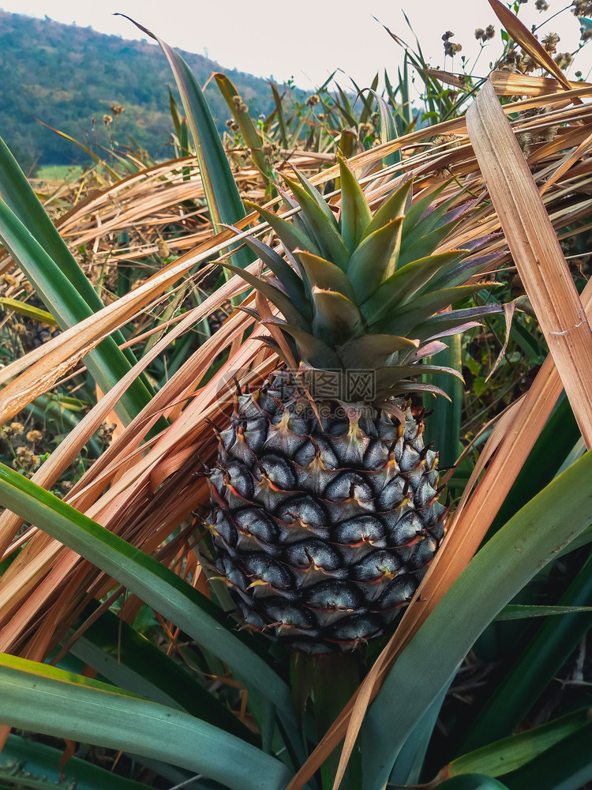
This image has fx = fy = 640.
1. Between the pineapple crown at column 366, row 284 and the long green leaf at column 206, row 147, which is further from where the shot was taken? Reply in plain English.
Comparing the long green leaf at column 206, row 147 with the pineapple crown at column 366, row 284, the object at greater depth is the long green leaf.
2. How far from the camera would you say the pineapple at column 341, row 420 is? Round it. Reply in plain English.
Relative to the camera, the pineapple at column 341, row 420 sits at a depth of 13 inches.
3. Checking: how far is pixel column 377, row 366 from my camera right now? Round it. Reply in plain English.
Seen from the camera, pixel column 377, row 366 lies at a depth of 13 inches.
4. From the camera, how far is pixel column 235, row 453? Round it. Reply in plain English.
Measured from the camera, pixel column 235, row 453 is 14 inches away.
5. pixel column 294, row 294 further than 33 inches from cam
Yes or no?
No.
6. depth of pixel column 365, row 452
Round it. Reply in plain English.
By my estimate, pixel column 365, row 452 is 13 inches from the camera.
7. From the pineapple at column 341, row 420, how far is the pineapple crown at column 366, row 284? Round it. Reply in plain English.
A string stretched from the pineapple at column 341, row 420 to the pineapple crown at column 366, row 284 would measure 3 inches.
